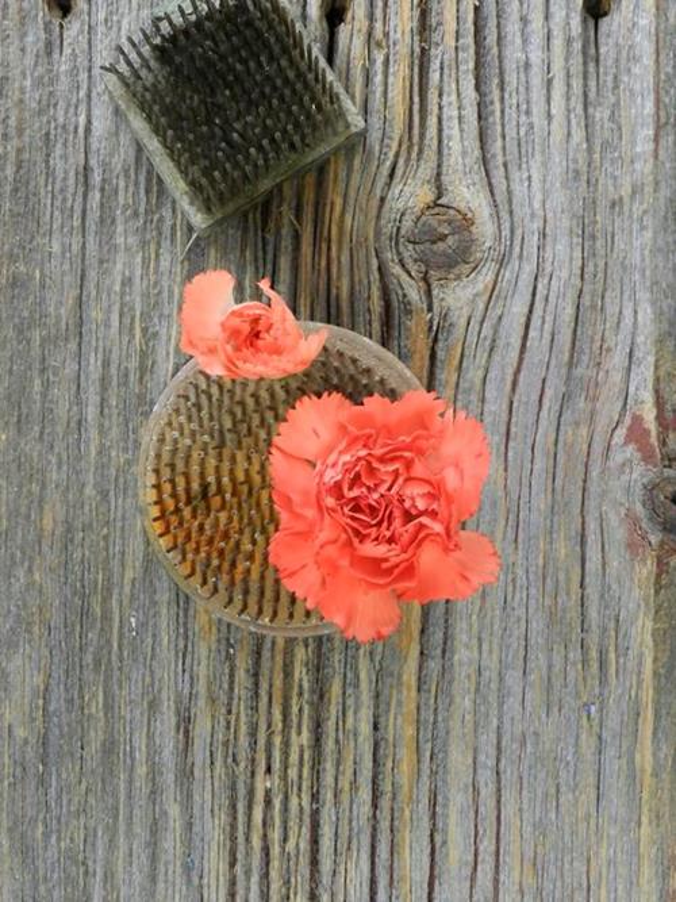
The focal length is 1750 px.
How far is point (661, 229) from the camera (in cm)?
52.6
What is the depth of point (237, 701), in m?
0.542
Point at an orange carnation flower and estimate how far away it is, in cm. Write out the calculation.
Location: (377, 507)
Opposite edges: (377, 396), (377, 637)
Span in the image = 637 - 396 = 241 px
Actual span ≈ 6.0 cm
Depth = focal length · actual span / span in the image = 1750 · 6.0 / 241 = 43.6 cm
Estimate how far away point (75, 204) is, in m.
0.540
